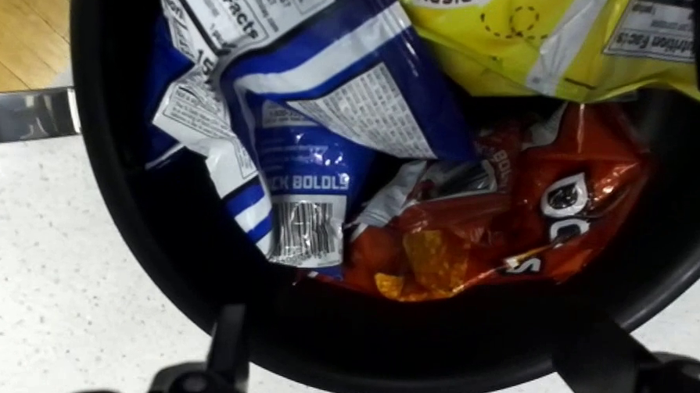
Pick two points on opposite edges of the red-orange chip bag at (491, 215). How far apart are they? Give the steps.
True span ~ 12.5 cm
Endpoints: (346, 263), (649, 165)
Apparent span = sqrt((649 - 346)**2 + (263 - 165)**2) = 318 px
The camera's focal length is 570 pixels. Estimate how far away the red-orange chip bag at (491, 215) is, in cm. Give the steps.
Depth = focal length * true span / apparent span = 570 * 12.5 / 318 = 22.4 cm
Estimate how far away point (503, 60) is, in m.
0.184
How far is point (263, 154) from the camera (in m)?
0.221
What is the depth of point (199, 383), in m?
0.113
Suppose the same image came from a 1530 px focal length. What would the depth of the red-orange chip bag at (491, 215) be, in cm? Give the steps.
Depth = focal length * true span / apparent span = 1530 * 12.5 / 318 = 60.1 cm
